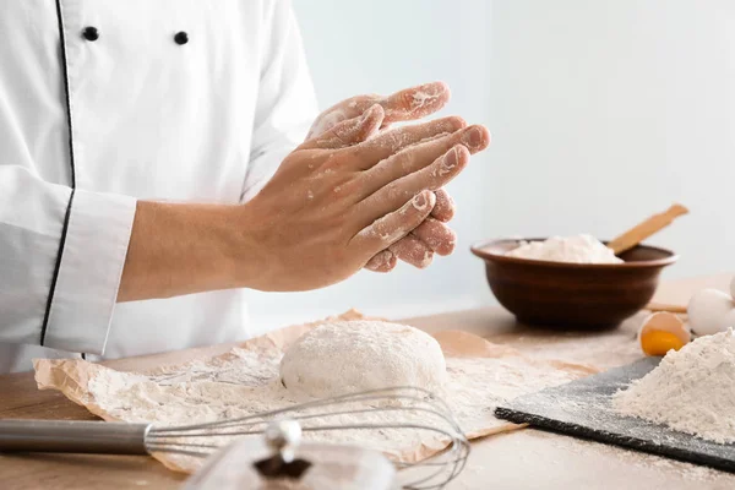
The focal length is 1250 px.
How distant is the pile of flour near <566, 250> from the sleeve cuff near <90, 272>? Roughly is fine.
~46cm
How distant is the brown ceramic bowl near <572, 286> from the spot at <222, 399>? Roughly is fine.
~38cm
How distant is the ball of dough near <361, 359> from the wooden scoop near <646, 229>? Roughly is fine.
~42cm
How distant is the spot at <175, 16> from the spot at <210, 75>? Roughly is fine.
~6cm
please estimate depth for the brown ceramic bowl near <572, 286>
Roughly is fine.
~115cm
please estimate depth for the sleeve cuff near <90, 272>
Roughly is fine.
~93cm
